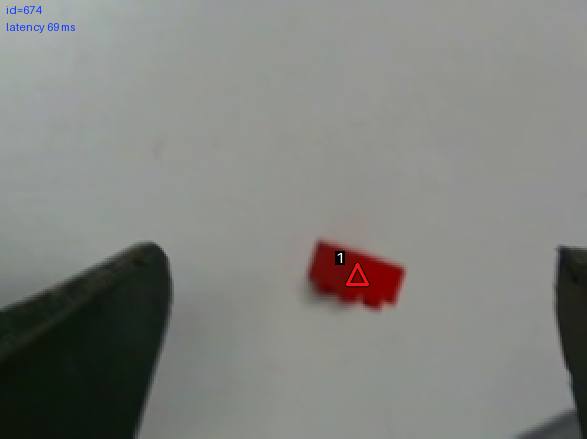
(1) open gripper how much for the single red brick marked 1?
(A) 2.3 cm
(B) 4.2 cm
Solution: A
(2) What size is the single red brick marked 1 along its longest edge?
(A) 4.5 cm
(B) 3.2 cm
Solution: A
